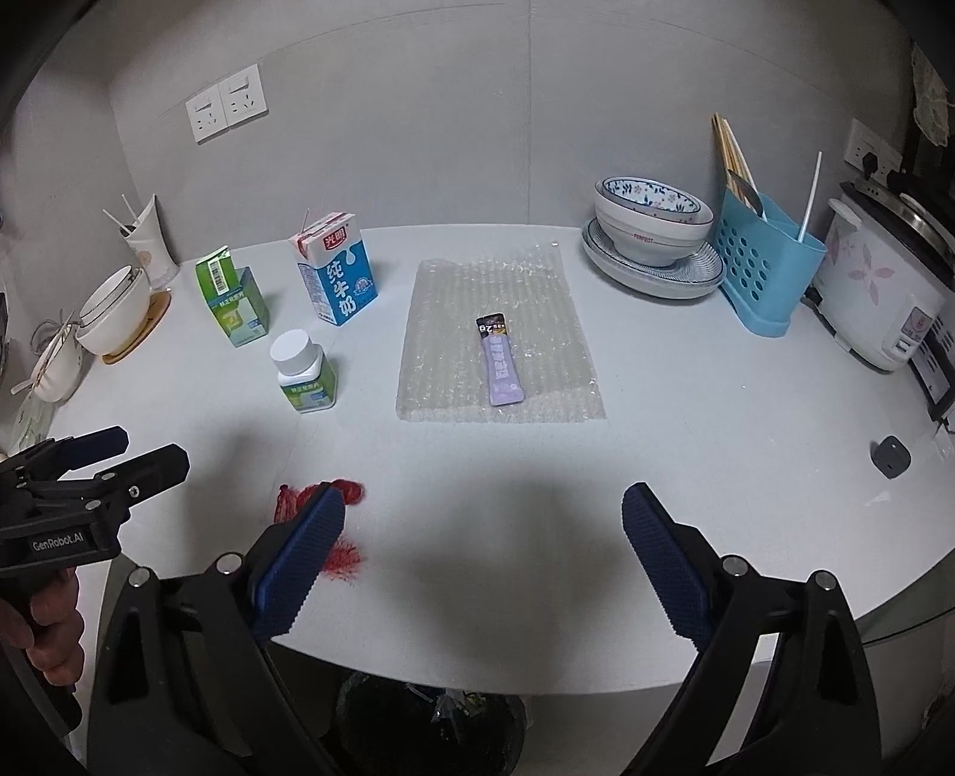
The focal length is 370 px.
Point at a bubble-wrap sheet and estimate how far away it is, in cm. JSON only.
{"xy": [442, 378], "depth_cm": 32.1}
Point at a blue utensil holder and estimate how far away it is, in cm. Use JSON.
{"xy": [770, 270], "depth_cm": 30.1}
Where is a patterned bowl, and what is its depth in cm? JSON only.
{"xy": [641, 195], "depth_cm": 42.4}
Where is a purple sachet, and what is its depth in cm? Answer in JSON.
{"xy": [505, 389], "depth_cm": 30.0}
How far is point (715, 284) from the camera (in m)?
0.348
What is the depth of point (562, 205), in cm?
47.1
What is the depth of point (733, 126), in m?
0.316
